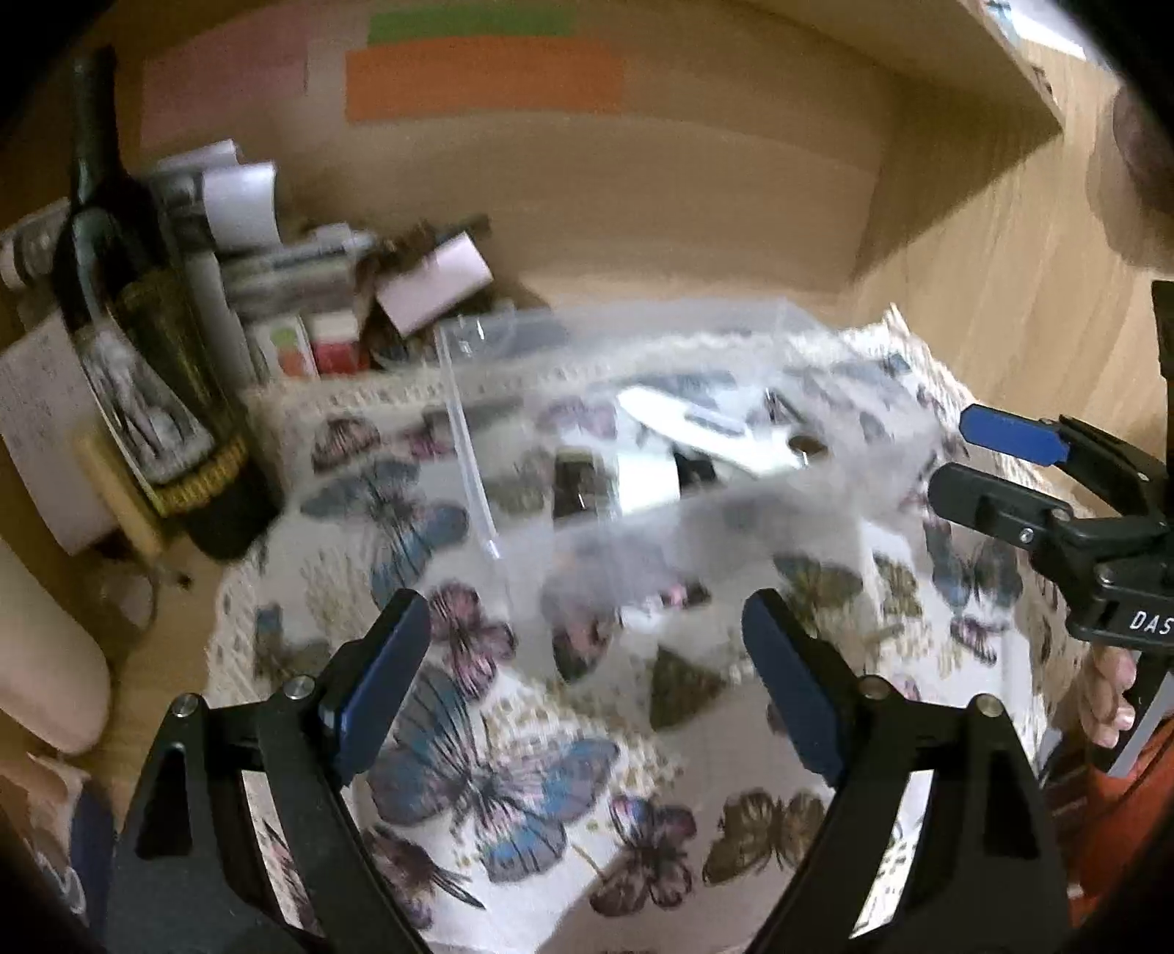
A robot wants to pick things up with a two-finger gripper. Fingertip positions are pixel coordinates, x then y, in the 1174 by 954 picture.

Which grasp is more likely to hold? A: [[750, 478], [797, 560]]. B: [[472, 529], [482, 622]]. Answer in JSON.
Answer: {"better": "A", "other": "finger_hits_object"}

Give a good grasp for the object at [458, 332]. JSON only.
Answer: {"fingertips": [[821, 454], [920, 509]]}

